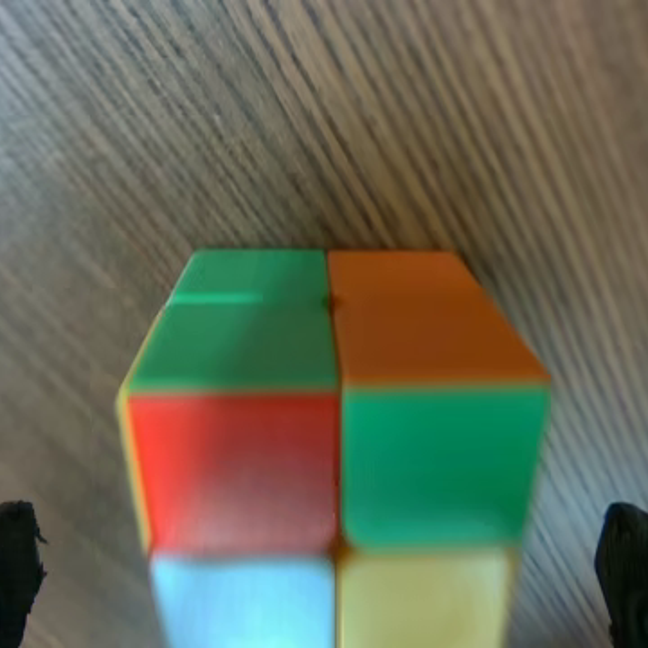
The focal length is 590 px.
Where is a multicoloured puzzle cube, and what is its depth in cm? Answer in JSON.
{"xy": [333, 396], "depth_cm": 6.6}
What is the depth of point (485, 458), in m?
0.07
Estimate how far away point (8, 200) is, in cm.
10.5
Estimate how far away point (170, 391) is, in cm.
6.6
